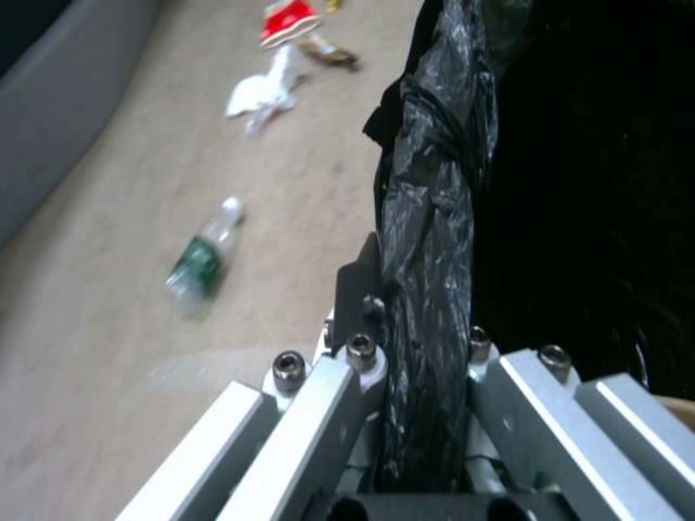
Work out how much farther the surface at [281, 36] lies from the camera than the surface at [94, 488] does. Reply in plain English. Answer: From the camera, the surface at [281, 36] is more distant than the surface at [94, 488] by 499 mm.
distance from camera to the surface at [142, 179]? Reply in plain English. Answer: The distance between the lens and the surface at [142, 179] is 752 mm.
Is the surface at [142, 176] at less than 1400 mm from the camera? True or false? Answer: True
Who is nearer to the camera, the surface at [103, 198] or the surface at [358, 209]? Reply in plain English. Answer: In the depth comparison of the surface at [103, 198] and the surface at [358, 209], the closer one is the surface at [358, 209].
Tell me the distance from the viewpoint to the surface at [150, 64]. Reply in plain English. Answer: The scene depth at the surface at [150, 64] is 1009 mm.
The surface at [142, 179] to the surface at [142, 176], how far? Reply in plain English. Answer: The surface at [142, 179] and the surface at [142, 176] are 9 mm apart.
